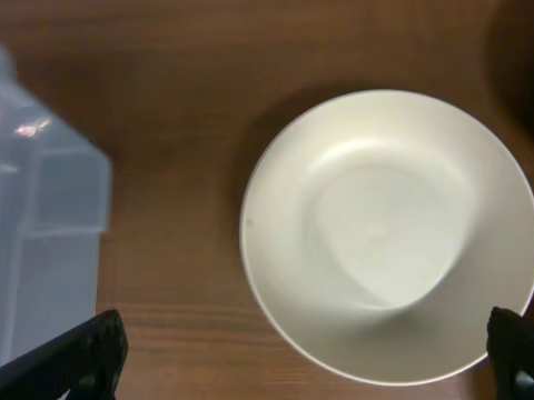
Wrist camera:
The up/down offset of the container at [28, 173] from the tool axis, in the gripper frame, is 3.6 cm down.
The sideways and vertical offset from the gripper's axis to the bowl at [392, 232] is 7.4 cm right and 7.3 cm down.
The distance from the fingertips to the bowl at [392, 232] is 20.8 cm.
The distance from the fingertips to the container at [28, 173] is 31.8 cm.
